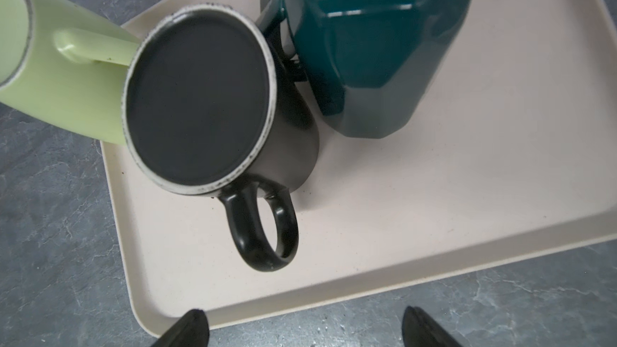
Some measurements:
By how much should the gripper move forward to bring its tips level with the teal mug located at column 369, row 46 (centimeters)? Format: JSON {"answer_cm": 3}
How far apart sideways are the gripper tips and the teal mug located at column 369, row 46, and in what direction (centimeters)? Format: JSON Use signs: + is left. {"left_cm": -2}
